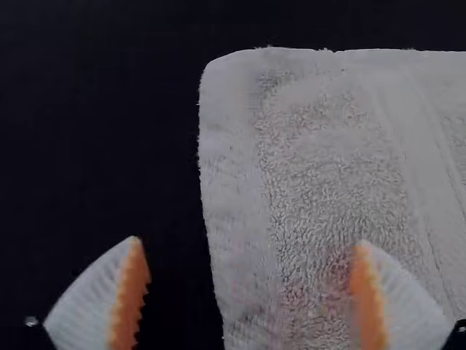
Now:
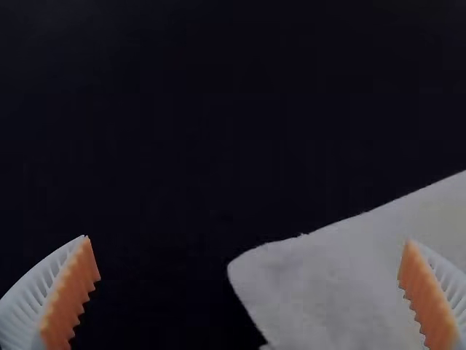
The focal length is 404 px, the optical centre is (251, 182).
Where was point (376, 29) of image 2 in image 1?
out of view
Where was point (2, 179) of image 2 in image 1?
out of view
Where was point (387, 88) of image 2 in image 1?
out of view
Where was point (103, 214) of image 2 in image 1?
out of view
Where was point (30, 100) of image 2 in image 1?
out of view
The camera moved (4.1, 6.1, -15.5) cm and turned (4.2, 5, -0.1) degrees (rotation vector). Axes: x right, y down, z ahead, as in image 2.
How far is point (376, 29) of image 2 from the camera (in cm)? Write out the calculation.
Same point in image 1: out of view, so can't triangulate
Estimated depth ≈ 38.1 cm
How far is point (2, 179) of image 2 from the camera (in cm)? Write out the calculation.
Same point in image 1: out of view, so can't triangulate
Estimated depth ≈ 23.4 cm
